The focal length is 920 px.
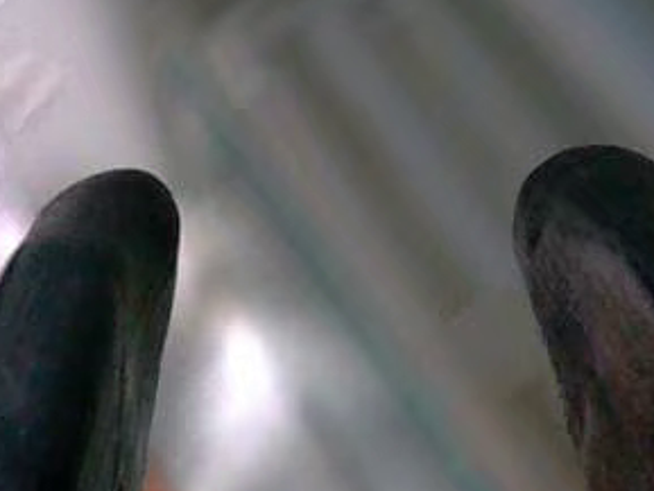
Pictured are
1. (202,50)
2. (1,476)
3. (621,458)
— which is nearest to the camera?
(1,476)

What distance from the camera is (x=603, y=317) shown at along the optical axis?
81mm

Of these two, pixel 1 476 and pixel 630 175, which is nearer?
pixel 1 476

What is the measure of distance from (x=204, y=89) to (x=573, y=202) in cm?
25.0

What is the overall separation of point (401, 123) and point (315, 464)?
9.47 inches

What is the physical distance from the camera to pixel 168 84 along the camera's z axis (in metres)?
0.34

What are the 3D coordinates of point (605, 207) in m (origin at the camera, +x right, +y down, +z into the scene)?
(0.025, -0.004, 0.083)

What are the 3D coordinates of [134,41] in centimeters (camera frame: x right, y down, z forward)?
(-7.9, -8.3, 36.3)

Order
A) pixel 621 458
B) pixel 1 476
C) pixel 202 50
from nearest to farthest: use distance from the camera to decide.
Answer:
pixel 1 476, pixel 621 458, pixel 202 50

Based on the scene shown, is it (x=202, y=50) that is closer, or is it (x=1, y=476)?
(x=1, y=476)

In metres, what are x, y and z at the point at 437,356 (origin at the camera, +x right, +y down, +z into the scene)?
(0.032, 0.032, 0.278)

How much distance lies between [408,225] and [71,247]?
0.738 ft

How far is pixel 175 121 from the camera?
369mm

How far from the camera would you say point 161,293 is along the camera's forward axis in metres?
0.09

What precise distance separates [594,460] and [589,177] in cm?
2.6

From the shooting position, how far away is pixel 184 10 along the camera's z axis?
1.113 ft

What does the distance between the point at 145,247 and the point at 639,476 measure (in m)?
0.05

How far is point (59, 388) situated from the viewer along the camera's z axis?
64 mm

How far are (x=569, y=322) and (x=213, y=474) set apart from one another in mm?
425

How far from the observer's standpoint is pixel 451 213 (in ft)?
0.97

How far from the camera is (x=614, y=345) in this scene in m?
0.08

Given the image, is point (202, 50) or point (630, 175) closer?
point (630, 175)

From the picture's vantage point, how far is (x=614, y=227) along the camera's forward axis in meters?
0.08
